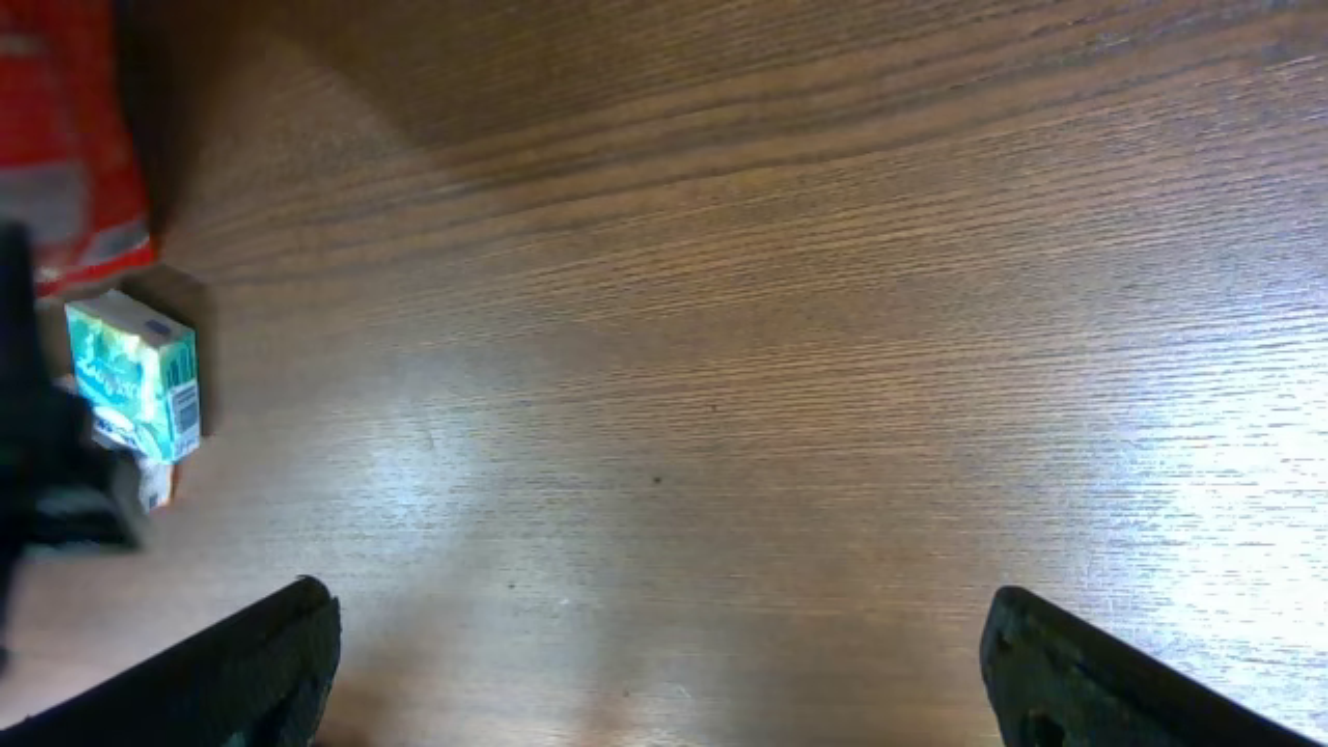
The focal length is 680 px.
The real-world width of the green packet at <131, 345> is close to 0.061 m.
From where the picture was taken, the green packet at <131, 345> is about 0.314 m away.
